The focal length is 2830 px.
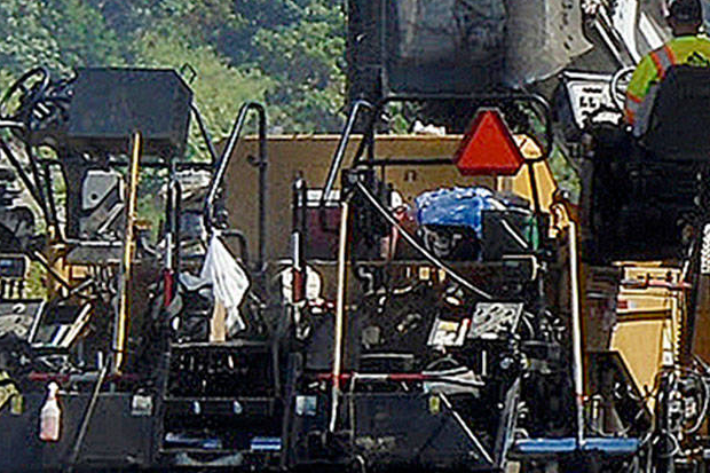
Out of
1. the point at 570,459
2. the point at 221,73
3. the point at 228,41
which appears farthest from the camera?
the point at 228,41

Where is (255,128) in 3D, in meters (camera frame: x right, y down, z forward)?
(-0.49, -0.54, 14.15)

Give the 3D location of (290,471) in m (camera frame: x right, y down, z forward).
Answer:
(-0.26, 0.95, 11.52)

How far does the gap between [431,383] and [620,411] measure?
3.82ft

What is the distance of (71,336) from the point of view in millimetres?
12311

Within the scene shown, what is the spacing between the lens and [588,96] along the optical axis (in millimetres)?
12263

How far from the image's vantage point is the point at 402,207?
12.5 m

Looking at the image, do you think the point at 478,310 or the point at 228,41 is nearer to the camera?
the point at 478,310

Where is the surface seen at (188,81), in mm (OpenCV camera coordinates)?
(-764, -710, 13041)

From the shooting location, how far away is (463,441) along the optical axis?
1130 cm

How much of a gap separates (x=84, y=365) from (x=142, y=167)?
3.27 feet

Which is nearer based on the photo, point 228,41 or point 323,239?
point 323,239

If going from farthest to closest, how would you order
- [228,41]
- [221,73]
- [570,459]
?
[228,41]
[221,73]
[570,459]

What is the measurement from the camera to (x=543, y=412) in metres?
12.0

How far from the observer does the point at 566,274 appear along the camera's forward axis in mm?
12028

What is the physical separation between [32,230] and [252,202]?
46.3 inches

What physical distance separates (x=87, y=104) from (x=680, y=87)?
272 centimetres

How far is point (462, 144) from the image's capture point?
12.4 meters

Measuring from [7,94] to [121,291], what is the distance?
4.30ft

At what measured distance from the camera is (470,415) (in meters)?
11.8

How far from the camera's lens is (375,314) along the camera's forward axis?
1234cm

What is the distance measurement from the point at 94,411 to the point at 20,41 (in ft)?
45.9
